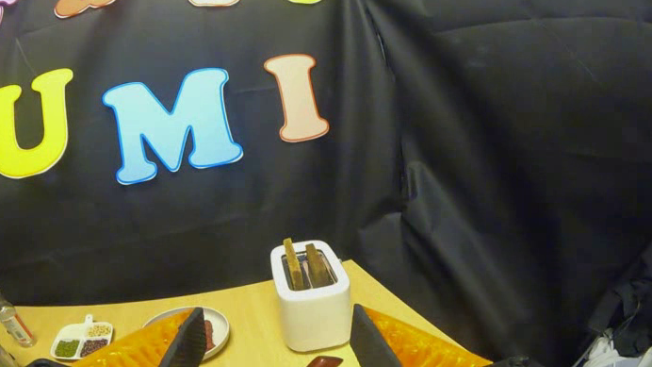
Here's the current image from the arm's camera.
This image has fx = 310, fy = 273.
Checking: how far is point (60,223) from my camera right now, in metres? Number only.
0.580
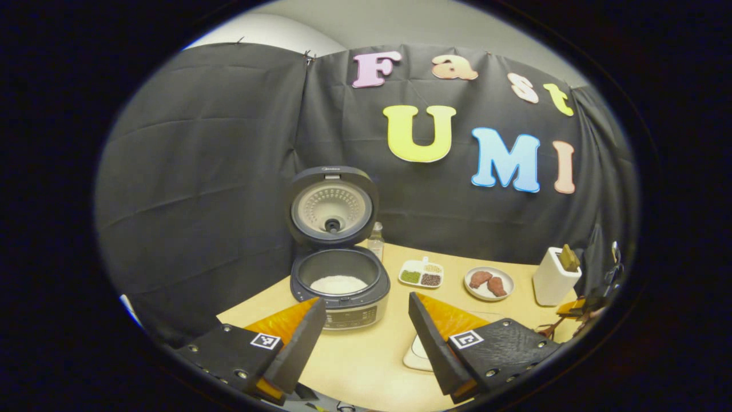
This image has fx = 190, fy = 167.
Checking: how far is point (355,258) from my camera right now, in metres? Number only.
0.540
